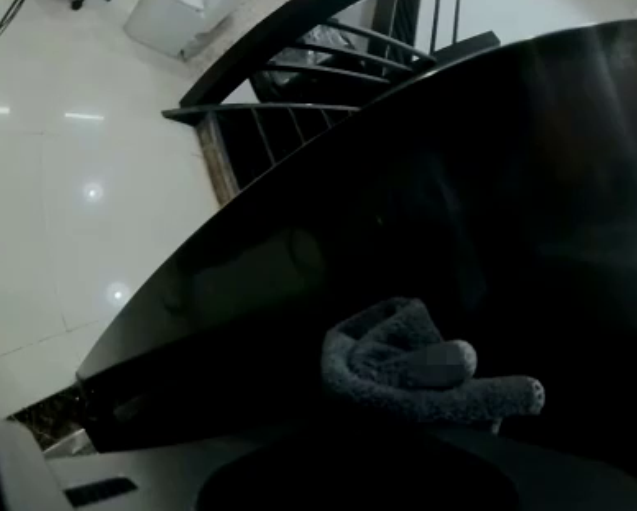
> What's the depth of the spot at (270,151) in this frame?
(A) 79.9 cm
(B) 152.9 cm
(B) 152.9 cm
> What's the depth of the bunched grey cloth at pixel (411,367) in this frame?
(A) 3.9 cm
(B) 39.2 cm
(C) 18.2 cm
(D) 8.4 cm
(D) 8.4 cm
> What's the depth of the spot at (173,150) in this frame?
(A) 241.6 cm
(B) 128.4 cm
(B) 128.4 cm
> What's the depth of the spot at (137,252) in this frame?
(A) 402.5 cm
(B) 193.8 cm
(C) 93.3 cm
(C) 93.3 cm
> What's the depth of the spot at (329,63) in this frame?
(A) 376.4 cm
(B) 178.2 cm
(B) 178.2 cm
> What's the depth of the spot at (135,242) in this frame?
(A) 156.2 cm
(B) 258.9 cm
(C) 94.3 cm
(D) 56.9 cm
(C) 94.3 cm
